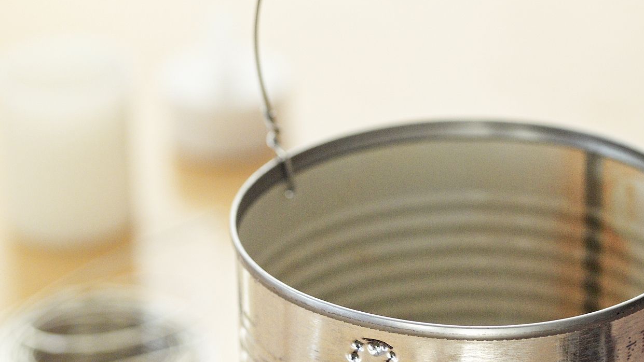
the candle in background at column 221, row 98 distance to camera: 29.1 in.
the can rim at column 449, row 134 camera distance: 19.1 in.
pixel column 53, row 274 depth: 26.5 in.
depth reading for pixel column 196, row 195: 28.9 in.
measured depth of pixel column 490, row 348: 15.9 in.
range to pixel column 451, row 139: 19.1 in.
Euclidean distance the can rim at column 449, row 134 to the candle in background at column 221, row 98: 10.7 in.
